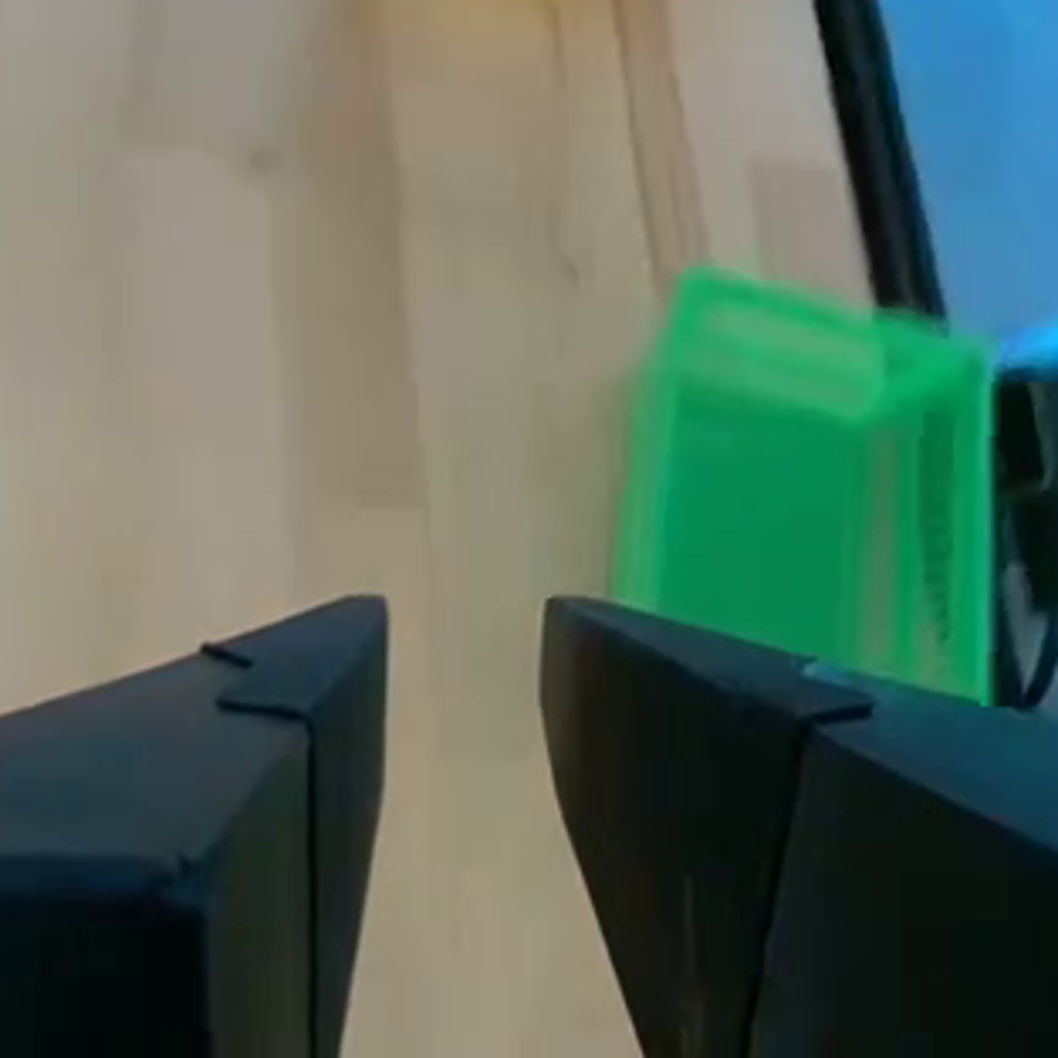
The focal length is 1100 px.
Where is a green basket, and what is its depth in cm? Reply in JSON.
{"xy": [806, 505], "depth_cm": 42.7}
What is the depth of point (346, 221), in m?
0.414
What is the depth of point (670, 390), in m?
0.388
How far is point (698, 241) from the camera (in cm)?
45.5
